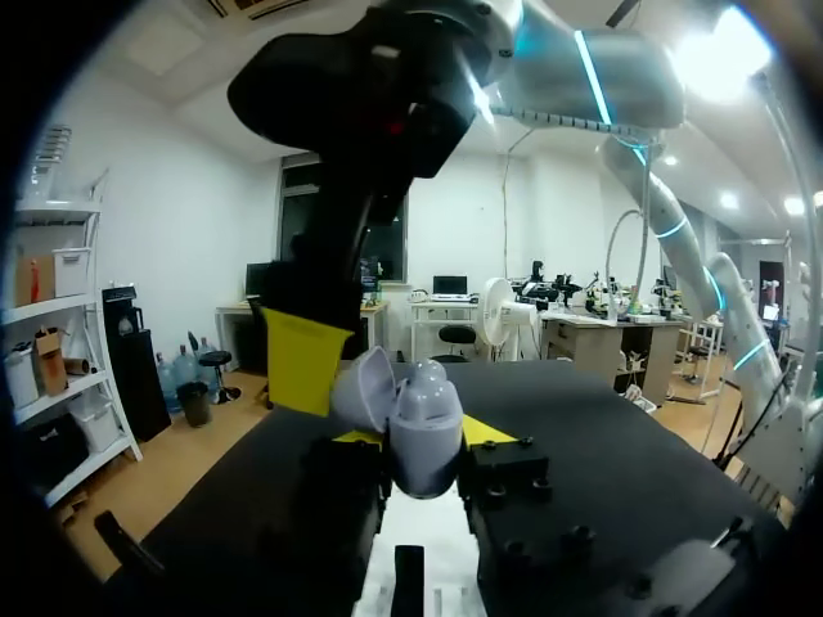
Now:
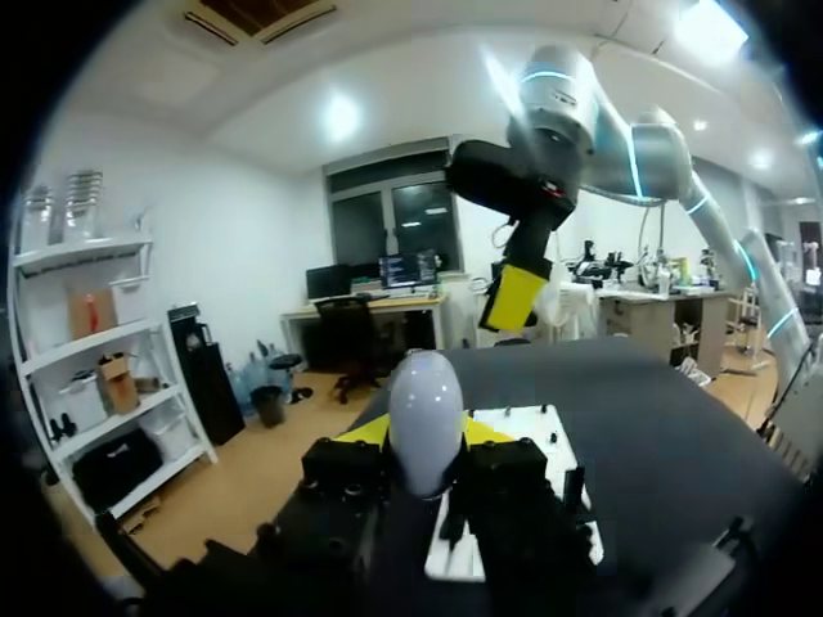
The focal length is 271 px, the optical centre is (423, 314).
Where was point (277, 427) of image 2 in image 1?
[202, 427]
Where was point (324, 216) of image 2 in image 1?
[275, 211]
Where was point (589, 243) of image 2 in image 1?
[538, 264]
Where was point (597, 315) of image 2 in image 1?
[539, 337]
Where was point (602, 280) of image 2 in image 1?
[547, 302]
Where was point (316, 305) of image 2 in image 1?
[249, 301]
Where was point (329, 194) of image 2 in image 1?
[283, 189]
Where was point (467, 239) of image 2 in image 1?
[412, 249]
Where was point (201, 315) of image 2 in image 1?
[136, 298]
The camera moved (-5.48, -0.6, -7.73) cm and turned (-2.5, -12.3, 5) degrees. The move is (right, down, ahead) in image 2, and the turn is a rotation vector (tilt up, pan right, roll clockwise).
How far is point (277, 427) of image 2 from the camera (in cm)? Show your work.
Match in image 1: (202, 427)
Lens distortion: too large to triangulate
Depth by eye ≈ 170.1 cm
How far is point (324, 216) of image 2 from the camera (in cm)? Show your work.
Match in image 1: (275, 211)
Lens distortion: too large to triangulate
Depth by eye ≈ 321.9 cm
